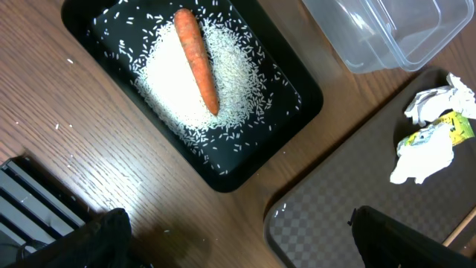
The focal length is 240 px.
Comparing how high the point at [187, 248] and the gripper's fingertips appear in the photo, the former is lower.
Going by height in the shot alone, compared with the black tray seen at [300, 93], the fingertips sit lower.
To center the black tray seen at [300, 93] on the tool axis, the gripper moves 8.5 centimetres right and 2.6 centimetres down.
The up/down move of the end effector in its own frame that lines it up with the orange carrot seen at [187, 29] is 5.9 centimetres up.
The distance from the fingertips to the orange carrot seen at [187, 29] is 24.9 centimetres.
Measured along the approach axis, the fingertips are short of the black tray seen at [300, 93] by 26.2 centimetres.
